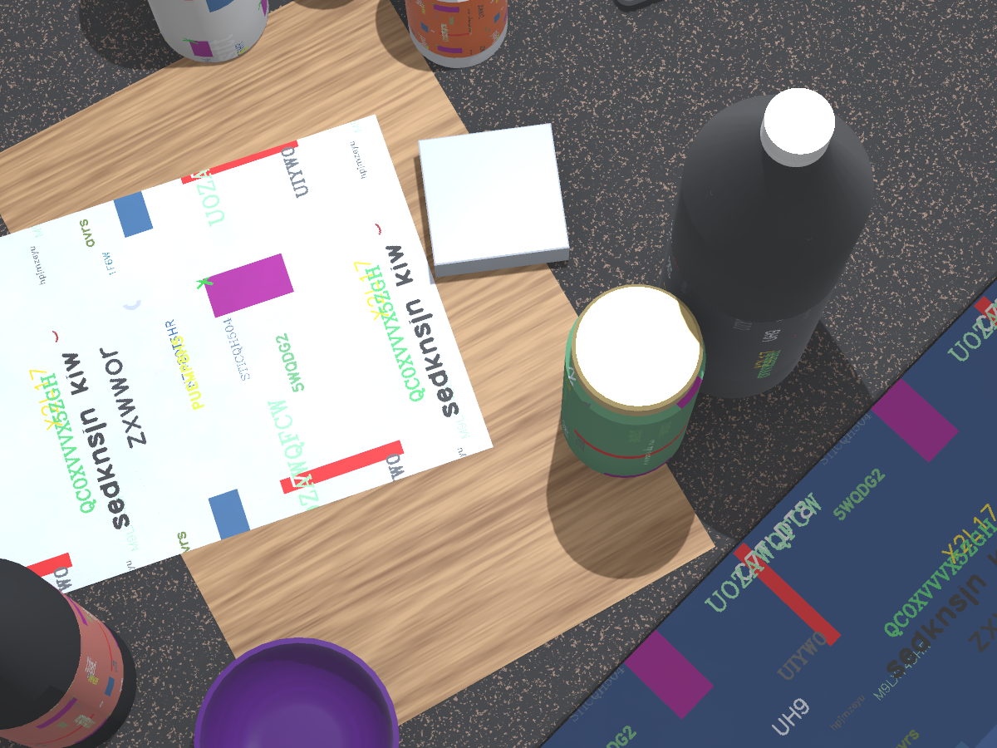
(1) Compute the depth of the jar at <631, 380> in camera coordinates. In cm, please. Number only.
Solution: 103.7
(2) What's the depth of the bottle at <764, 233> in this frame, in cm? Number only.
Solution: 94.9
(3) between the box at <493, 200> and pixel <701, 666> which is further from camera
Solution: pixel <701, 666>
